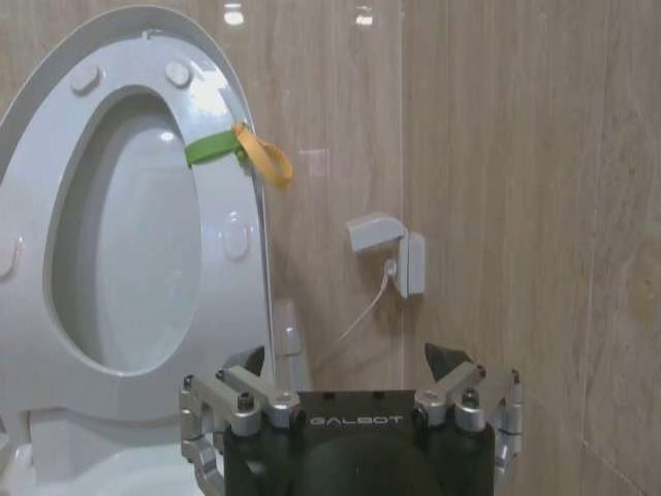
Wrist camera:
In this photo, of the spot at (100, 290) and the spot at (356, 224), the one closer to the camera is the spot at (100, 290).
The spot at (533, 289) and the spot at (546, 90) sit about 0.166 m from each other.
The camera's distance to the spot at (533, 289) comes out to 0.388 m.
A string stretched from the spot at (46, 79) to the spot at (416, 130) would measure 0.661 m.
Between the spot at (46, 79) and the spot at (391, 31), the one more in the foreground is the spot at (46, 79).
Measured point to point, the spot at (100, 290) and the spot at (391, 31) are 0.734 m apart.
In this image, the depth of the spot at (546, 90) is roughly 0.361 m.
